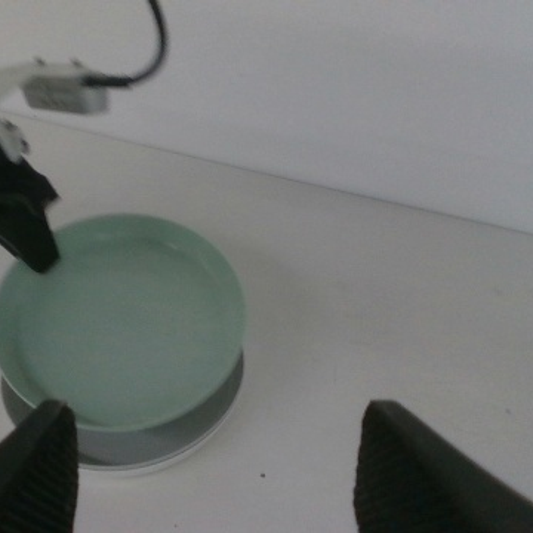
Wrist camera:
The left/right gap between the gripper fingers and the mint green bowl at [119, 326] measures 2 inches to the left.
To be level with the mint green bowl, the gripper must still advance 15 inches.
